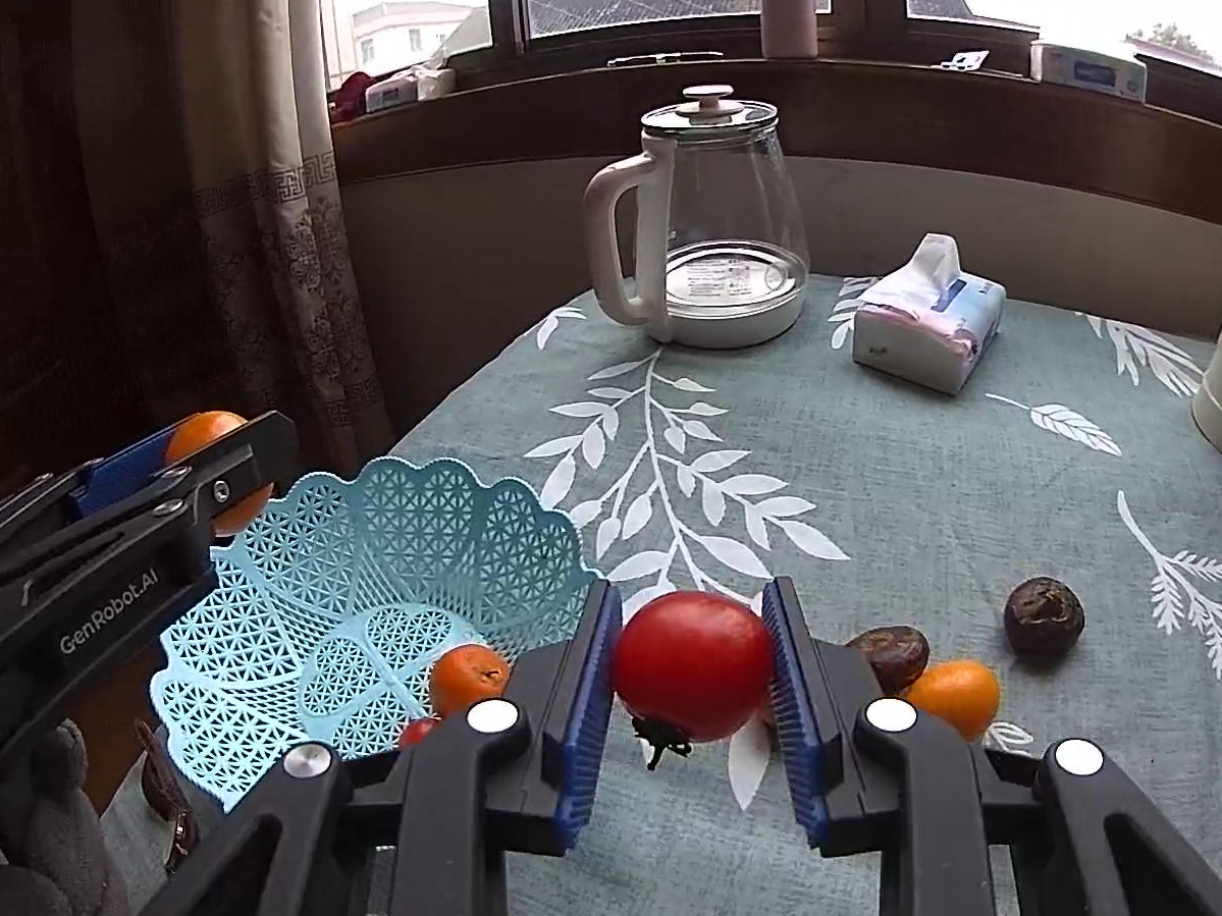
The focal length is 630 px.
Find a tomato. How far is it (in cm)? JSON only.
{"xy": [694, 663], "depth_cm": 9.6}
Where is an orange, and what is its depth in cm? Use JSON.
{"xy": [960, 691], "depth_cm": 21.9}
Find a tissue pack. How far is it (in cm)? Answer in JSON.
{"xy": [926, 323], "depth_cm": 43.3}
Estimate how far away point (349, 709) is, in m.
0.245
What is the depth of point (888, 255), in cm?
69.0
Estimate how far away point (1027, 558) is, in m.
0.310
